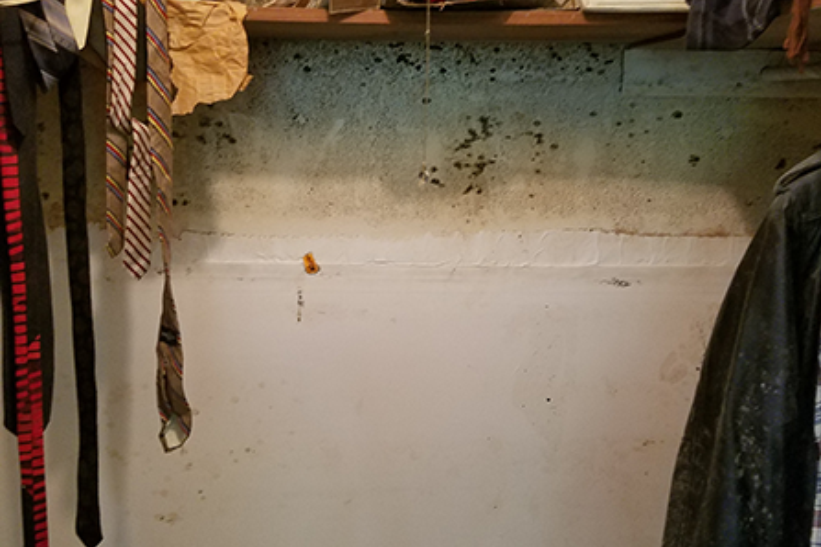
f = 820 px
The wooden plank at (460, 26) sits 128 cm from the camera.
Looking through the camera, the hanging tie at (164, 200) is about 123 cm away.
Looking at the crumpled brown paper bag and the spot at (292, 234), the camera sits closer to the crumpled brown paper bag.
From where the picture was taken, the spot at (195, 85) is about 121 cm away.
